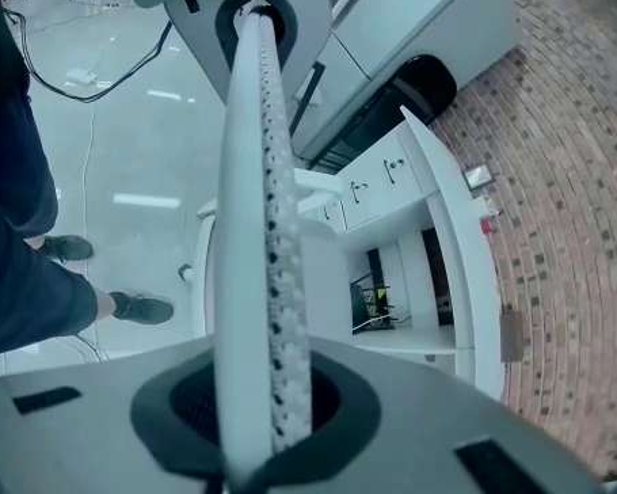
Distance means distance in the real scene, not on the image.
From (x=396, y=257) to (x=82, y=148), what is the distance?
1.783 meters

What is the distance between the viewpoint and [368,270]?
1409 millimetres

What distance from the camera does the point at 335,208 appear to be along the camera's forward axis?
1.017m

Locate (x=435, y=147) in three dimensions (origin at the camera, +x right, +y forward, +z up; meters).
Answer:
(0.545, 0.761, 0.393)

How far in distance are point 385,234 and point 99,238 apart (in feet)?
4.287

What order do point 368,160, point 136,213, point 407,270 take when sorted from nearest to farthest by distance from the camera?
point 136,213 < point 368,160 < point 407,270

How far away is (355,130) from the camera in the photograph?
1.003 metres

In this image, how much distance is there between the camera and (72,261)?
0.441m

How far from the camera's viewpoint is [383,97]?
32.94 inches

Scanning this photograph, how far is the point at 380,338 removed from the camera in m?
0.948

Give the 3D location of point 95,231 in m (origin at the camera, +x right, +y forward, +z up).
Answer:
(-0.801, 0.516, 0.045)

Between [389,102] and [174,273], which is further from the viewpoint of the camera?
[389,102]

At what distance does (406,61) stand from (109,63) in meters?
1.725

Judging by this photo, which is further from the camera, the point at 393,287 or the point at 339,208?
the point at 393,287

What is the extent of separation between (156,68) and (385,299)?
213.4 cm

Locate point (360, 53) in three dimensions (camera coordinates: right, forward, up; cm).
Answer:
(29.8, 75.1, 89.7)

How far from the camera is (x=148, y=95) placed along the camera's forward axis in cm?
74.6

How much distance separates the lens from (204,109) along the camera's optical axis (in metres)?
0.953

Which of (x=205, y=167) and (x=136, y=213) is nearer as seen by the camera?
(x=136, y=213)

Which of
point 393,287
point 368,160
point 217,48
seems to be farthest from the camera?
point 393,287

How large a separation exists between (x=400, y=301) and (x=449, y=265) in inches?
26.00

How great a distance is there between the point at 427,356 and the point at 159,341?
4.086ft

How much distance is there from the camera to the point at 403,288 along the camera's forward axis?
1203 millimetres
